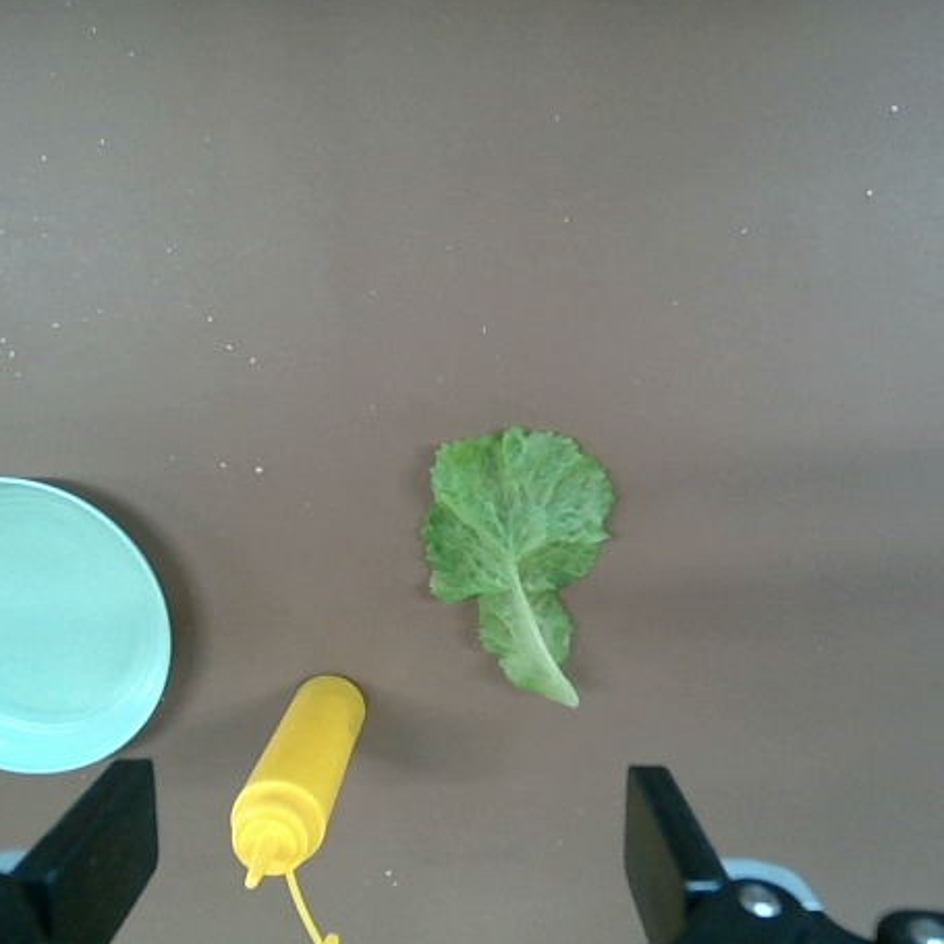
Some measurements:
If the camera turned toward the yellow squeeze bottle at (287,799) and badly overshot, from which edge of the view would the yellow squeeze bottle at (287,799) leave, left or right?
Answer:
Right.
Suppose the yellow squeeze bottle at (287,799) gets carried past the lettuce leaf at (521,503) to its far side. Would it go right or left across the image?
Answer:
Right.
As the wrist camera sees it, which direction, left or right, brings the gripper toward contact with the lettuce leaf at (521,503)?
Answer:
Right.
